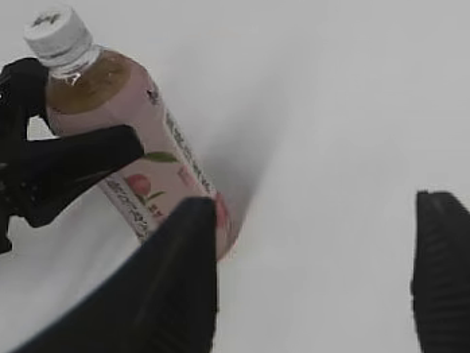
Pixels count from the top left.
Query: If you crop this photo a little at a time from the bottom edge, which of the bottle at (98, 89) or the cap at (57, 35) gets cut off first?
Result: the bottle
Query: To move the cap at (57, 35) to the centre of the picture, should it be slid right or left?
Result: right
